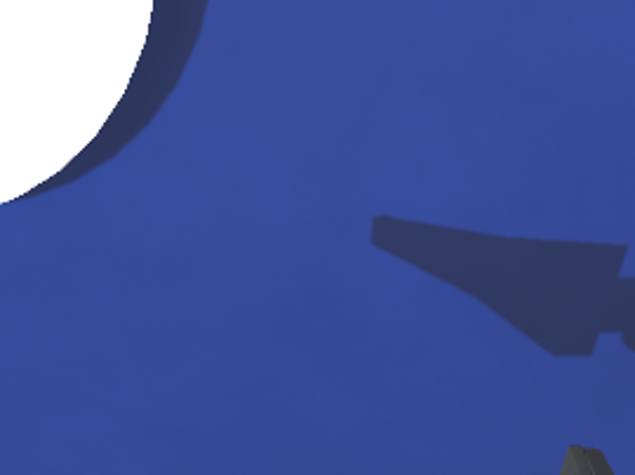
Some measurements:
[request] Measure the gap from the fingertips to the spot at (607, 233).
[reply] around 151mm
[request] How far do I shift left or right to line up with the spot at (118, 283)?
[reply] left 49mm
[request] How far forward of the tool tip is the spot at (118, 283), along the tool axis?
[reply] around 108mm
